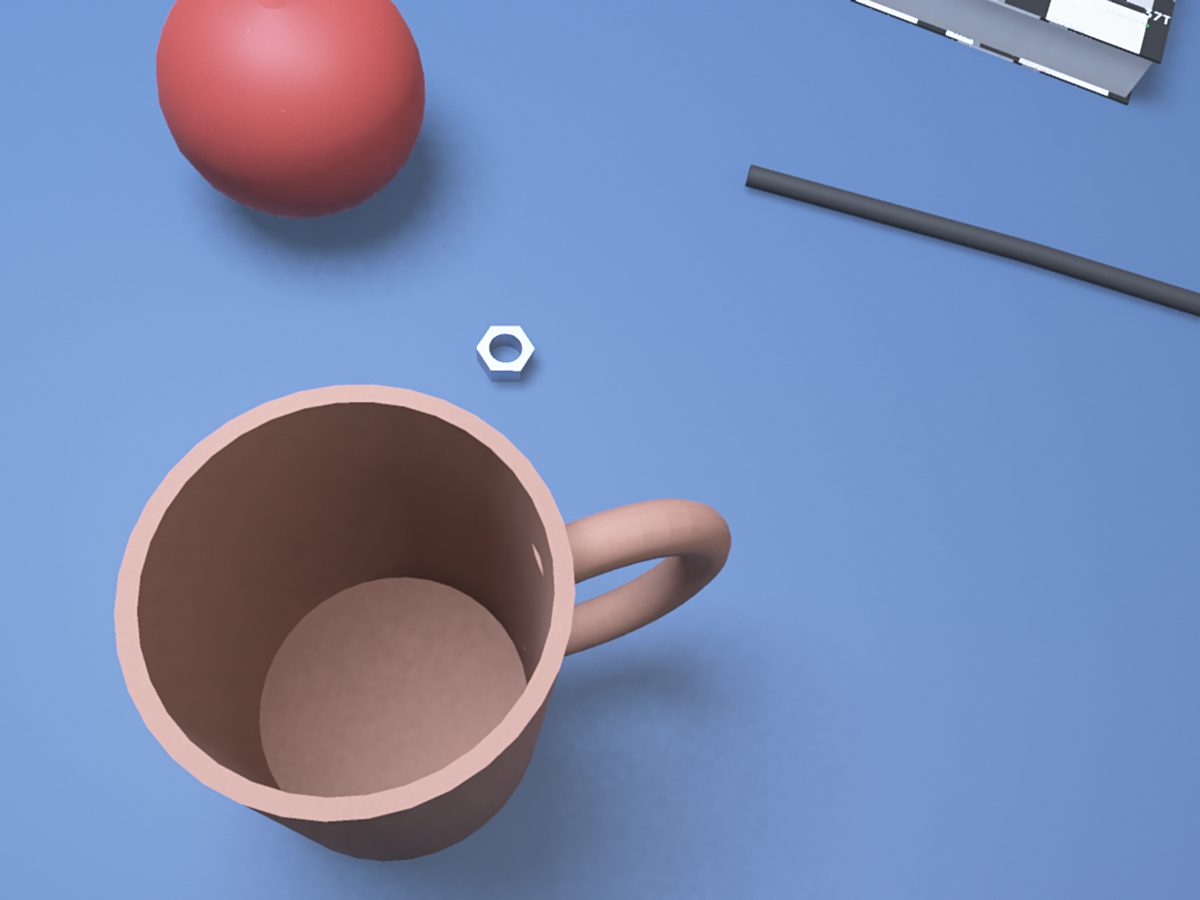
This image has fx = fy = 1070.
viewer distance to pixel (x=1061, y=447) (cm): 29
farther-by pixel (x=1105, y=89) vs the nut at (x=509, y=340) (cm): 6
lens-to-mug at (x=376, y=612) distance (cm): 25
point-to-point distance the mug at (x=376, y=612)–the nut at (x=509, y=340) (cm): 8
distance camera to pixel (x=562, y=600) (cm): 16
